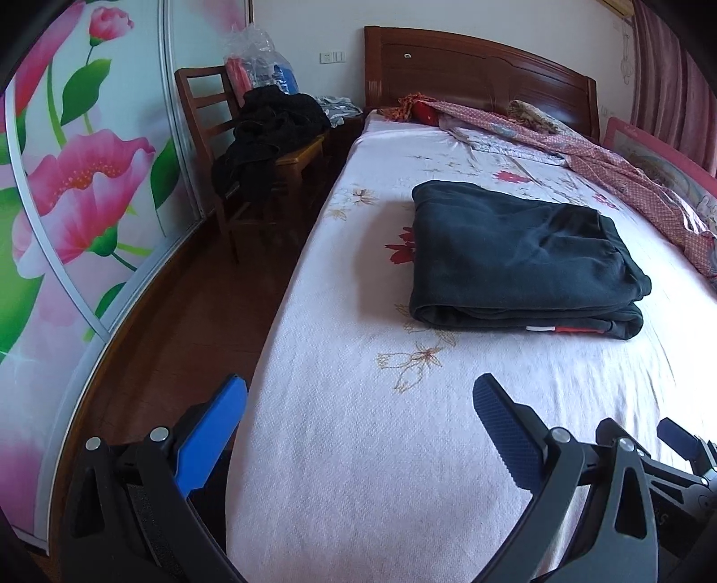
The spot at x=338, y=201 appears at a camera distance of 41.7 centimeters.
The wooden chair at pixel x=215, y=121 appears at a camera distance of 87.2 centimeters.
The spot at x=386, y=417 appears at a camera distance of 17.5 centimeters.
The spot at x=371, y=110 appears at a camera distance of 142.0 centimeters.
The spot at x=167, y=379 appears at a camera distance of 76.1 centimeters.
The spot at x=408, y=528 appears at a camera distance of 12.0 centimeters.
